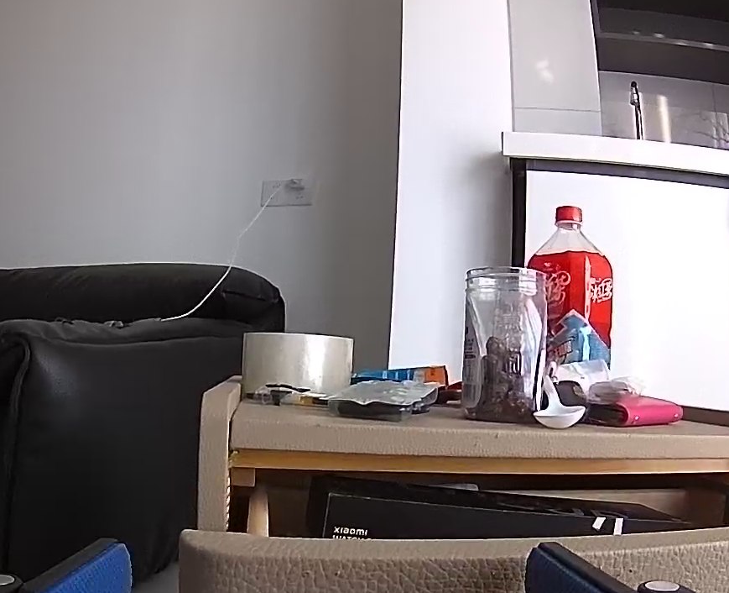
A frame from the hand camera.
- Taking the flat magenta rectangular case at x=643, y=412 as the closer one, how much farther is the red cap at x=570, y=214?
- 0.23 meters
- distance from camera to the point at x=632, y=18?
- 1.76 meters
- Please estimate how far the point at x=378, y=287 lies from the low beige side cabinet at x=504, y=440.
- 1.54 meters
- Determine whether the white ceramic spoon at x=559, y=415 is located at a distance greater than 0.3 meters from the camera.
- Yes
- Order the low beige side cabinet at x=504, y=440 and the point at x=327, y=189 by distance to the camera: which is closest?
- The low beige side cabinet at x=504, y=440
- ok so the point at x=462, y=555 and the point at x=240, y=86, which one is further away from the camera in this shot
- The point at x=240, y=86
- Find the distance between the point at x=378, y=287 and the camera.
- 1.89 meters
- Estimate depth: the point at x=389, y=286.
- 1.88 meters
